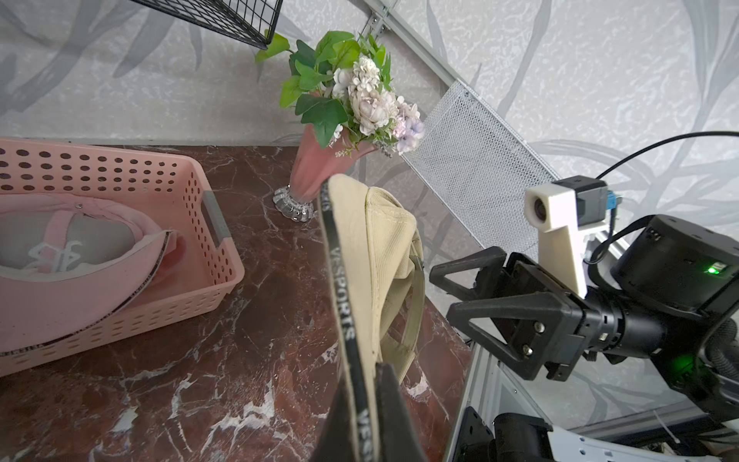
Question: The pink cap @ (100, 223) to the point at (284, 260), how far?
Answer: About 24.6 cm.

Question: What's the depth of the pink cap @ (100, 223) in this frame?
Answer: About 30.5 cm.

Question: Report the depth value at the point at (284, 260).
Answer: About 48.1 cm.

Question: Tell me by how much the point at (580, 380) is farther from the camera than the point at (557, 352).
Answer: About 41.9 cm.

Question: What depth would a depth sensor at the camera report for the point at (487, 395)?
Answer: About 58.1 cm.

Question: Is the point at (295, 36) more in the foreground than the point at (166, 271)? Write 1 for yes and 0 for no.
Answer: 0

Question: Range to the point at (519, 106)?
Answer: About 55.7 cm.

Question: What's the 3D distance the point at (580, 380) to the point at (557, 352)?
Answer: About 60.7 cm.

